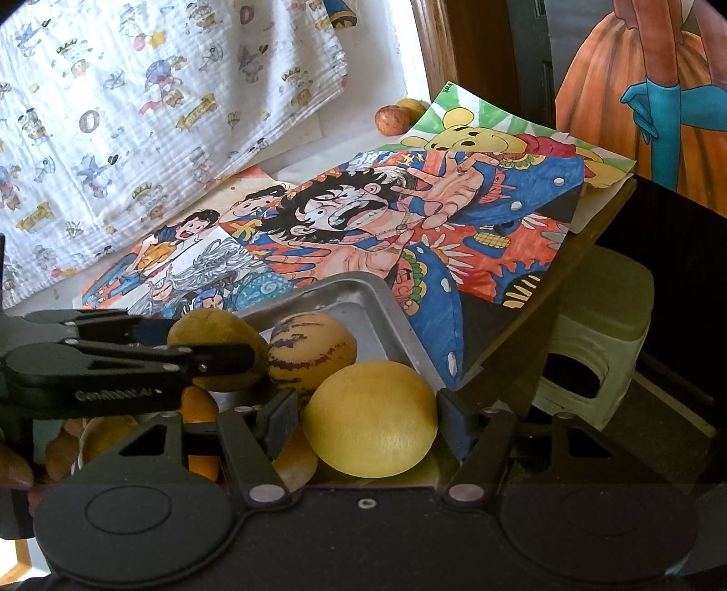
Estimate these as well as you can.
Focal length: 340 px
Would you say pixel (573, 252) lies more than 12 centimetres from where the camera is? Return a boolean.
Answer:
true
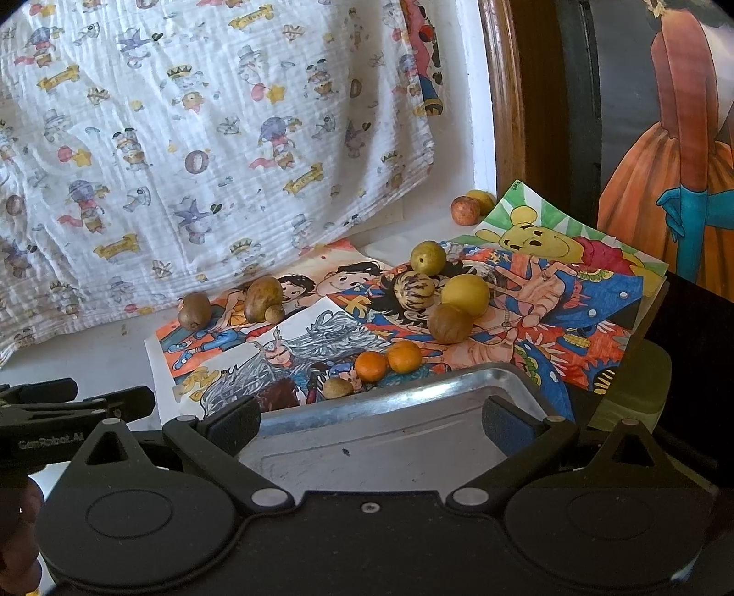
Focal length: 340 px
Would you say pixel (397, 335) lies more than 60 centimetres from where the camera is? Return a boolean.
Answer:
false
